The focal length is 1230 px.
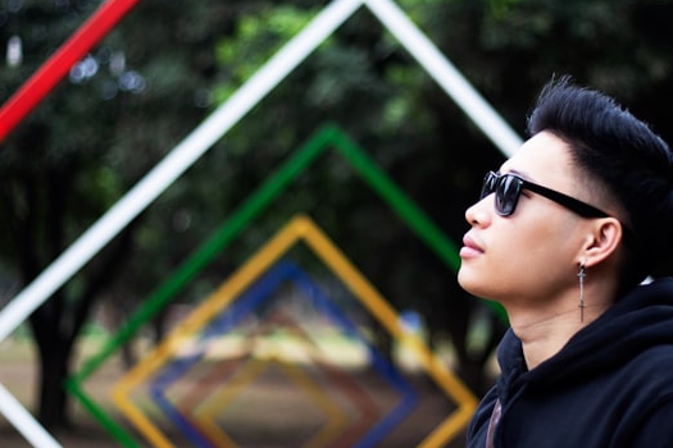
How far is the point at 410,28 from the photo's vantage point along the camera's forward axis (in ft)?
18.5

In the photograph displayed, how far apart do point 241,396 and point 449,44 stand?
73.2ft

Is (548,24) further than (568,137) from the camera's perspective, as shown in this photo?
Yes

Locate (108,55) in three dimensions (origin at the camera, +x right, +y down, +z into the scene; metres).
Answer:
(-2.78, -2.06, 15.06)

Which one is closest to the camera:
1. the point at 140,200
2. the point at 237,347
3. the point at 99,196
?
the point at 140,200

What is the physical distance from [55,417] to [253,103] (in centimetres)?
1303

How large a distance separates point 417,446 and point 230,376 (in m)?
3.57

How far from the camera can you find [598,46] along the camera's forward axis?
10322mm

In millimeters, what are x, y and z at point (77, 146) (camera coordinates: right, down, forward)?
(-3019, -906, 14439)

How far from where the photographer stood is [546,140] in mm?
2385

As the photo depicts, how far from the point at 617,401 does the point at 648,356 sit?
10 cm

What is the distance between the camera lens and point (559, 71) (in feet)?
33.9

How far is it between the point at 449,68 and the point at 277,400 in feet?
89.2

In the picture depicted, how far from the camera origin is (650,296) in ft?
7.38

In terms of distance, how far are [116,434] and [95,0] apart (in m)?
6.04

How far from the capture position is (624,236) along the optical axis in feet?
7.70

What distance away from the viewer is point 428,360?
38.2ft

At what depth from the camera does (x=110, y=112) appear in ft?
49.6

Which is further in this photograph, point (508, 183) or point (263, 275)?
point (263, 275)

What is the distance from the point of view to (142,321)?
9879 mm

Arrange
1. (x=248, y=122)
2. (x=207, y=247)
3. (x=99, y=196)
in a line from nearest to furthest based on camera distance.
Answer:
1. (x=207, y=247)
2. (x=248, y=122)
3. (x=99, y=196)

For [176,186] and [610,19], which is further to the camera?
[176,186]

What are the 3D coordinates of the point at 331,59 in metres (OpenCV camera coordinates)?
(-0.05, -1.76, 13.16)
